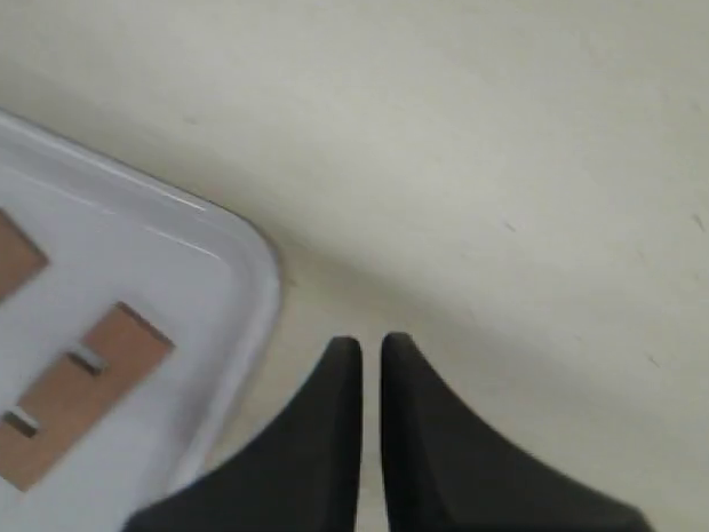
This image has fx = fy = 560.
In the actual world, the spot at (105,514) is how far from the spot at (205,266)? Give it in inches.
Just about 3.9 inches.
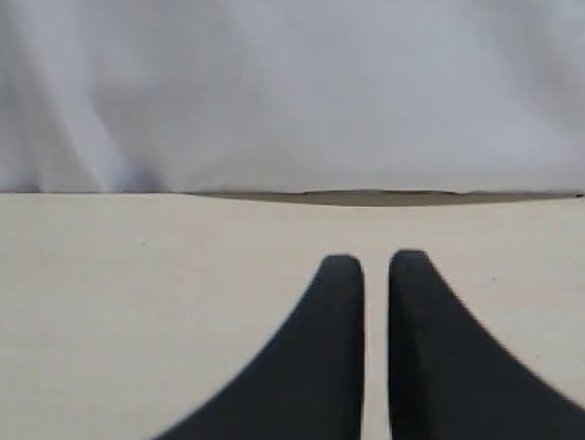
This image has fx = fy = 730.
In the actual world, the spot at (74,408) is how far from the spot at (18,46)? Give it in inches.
Just about 14.8 inches.
